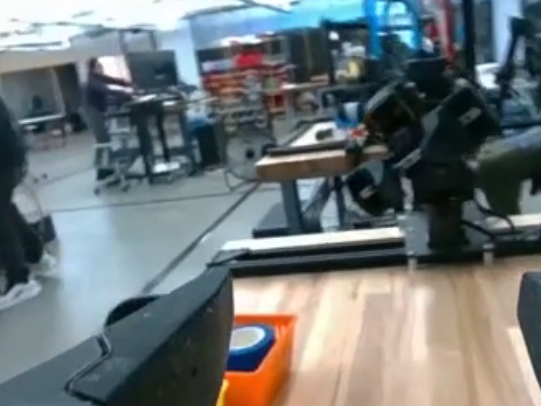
Q: 20 inches forward along the gripper axis — would that still leave it short of the orange basket seen at (256, 383)? Answer yes or no.
A: no
Q: Relative to where the hand is now, is the orange basket seen at (256, 383) left or right?
A: left
Q: Looking through the wrist camera, do I go up or down to face the orange basket seen at (256, 383) head-on?
A: down
